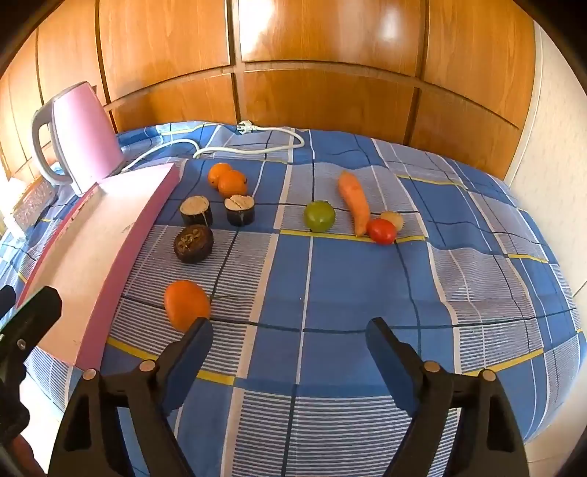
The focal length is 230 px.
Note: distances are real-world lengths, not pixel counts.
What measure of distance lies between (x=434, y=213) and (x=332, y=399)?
27.0 cm

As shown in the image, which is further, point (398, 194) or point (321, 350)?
point (398, 194)

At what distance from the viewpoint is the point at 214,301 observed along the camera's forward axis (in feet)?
0.59

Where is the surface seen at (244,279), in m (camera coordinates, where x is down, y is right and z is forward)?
(0.021, -0.038, 0.195)

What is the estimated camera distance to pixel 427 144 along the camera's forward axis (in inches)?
16.59

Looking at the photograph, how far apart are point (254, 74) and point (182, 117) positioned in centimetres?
20.1

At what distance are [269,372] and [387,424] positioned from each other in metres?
0.09

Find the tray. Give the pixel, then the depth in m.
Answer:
[121,264], 0.176 m

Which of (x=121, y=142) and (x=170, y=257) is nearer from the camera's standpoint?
(x=170, y=257)

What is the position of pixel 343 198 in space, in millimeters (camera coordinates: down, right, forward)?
(-71, 68, 267)

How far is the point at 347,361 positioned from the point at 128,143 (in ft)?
2.19

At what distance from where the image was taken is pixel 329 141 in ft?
1.27

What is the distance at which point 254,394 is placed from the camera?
12.9 cm

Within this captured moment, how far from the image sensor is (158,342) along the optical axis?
0.15m

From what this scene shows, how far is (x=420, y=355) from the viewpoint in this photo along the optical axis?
0.461ft

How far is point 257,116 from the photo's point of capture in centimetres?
42.9

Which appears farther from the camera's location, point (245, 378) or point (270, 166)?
point (270, 166)

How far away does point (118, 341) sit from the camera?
145 mm
